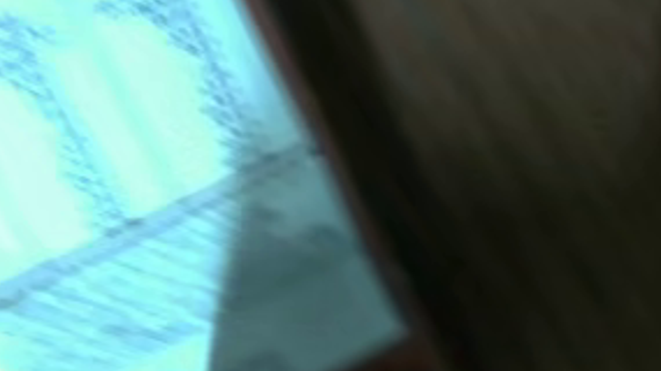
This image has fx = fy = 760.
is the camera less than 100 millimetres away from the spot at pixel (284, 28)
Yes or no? No
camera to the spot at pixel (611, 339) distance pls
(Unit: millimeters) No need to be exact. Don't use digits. One hundred forty-nine millimetres
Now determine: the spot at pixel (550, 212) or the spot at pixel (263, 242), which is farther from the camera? The spot at pixel (550, 212)
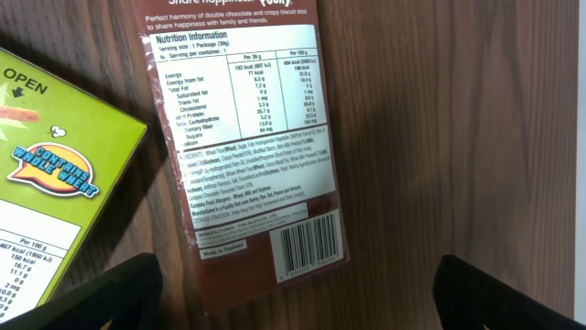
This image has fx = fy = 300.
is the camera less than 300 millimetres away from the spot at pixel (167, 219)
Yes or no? Yes
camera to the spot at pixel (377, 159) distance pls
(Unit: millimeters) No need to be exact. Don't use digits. One hundred eighty-eight millimetres
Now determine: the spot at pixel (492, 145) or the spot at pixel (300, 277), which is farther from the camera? The spot at pixel (492, 145)
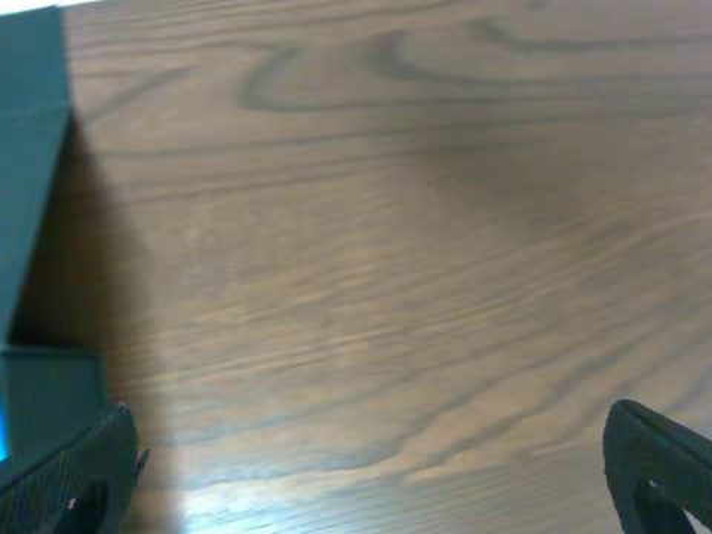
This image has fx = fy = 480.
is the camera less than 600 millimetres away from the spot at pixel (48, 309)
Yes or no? Yes
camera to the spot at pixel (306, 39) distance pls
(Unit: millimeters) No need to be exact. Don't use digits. Three hundred thirty millimetres
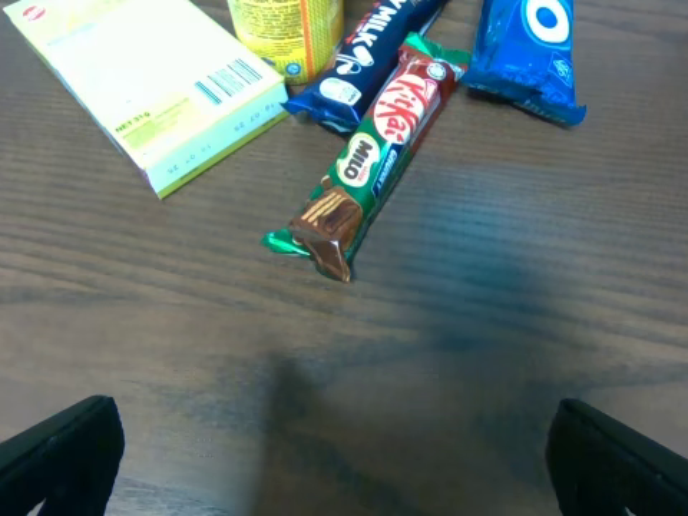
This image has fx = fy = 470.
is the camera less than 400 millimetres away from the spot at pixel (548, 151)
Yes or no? Yes
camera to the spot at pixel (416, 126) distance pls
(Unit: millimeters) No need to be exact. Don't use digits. Two hundred nine millimetres
